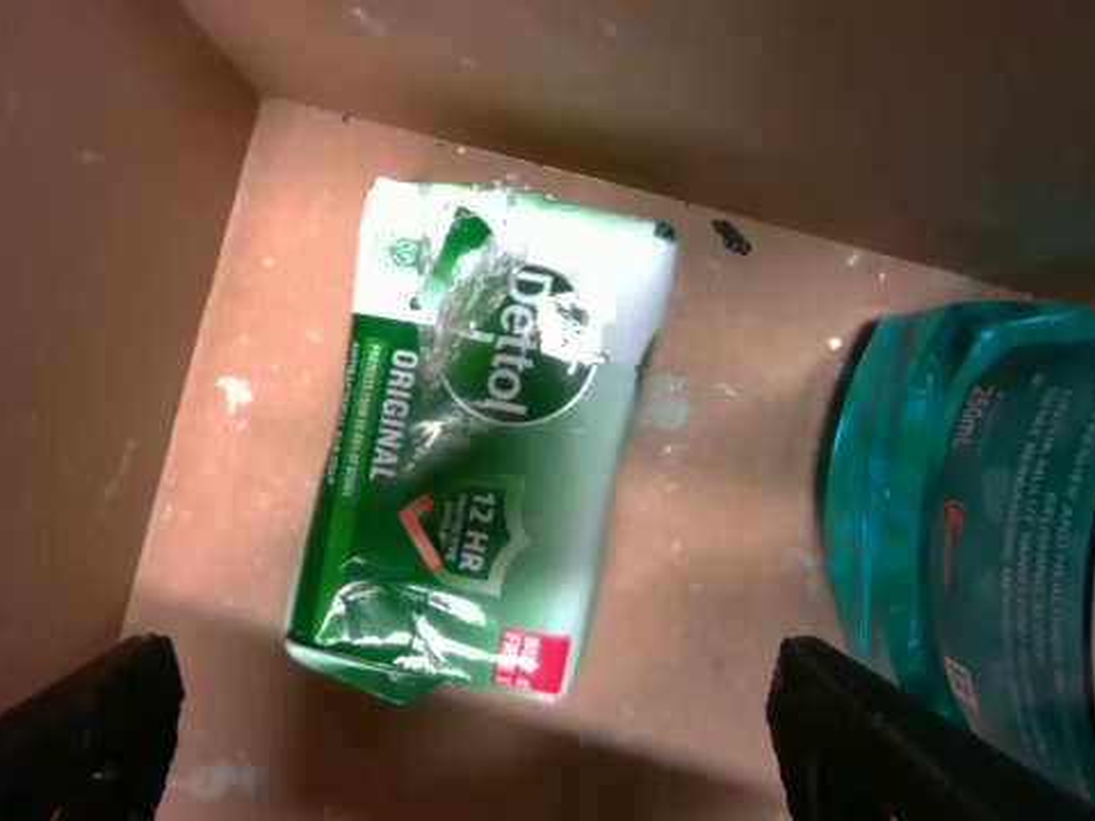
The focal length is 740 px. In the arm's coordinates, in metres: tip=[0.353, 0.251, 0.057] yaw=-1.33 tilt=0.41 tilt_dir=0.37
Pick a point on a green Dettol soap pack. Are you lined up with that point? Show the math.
Green Dettol soap pack: at (482, 500)
Spot straight below the gripper: (479, 576)
Error right in the picture ≈ 0.001 m
Error up in the picture ≈ 0.015 m
Picture right, in the arm's axes = (cos(yaw), sin(yaw)) = (cos(-1.33), sin(-1.33)) = (0.238, -0.971)
Picture up, in the arm's axes = (-sin(yaw), cos(yaw)) = (0.971, 0.238)
Move = error right × picture right + error up × picture up = 0.001 × (0.238, -0.971) + 0.015 × (0.971, 0.238) = (0.015, 0.003) m
Target = tip + move = (0.353, 0.251) + (0.015, 0.003) = (0.368, 0.254) m
Distance to move = √(0.015² + 0.003²) = 0.015 m
Lined up (within 0.02 m)? 0.015 < 0.02, so yes
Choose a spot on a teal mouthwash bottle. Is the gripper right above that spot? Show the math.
Teal mouthwash bottle: at (1043, 548)
Spot straight below the gripper: (479, 576)
Error right in the picture ≈ 0.069 m
Error up in the picture ≈ 0.018 m
Picture right, in the arm's axes = (cos(yaw), sin(yaw)) = (cos(-1.33), sin(-1.33)) = (0.238, -0.971)
Picture up, in the arm's axes = (-sin(yaw), cos(yaw)) = (0.971, 0.238)
Move = error right × picture right + error up × picture up = 0.069 × (0.238, -0.971) + 0.018 × (0.971, 0.238) = (0.034, -0.063) m
Target = tip + move = (0.353, 0.251) + (0.034, -0.063) = (0.387, 0.188) m
Distance to move = √(0.034² + (-0.063)²) = 0.072 m
Lined up (within 0.02 m)? 0.072 ≥ 0.02, so no
